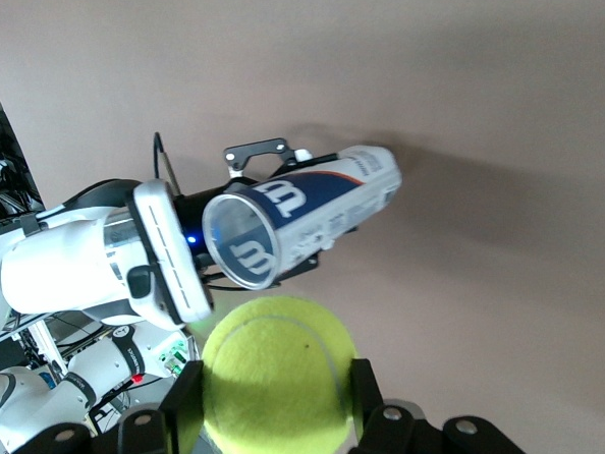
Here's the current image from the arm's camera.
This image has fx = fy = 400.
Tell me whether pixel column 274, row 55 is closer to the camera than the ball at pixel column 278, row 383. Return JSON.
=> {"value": false}
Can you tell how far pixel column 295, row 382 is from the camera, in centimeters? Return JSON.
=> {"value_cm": 13.5}
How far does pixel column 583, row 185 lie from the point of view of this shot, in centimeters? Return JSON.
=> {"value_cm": 33.3}
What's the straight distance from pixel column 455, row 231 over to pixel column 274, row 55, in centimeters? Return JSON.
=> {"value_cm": 29.6}
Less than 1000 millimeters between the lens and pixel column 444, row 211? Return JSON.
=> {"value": true}
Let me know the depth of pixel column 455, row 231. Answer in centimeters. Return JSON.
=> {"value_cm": 42.3}
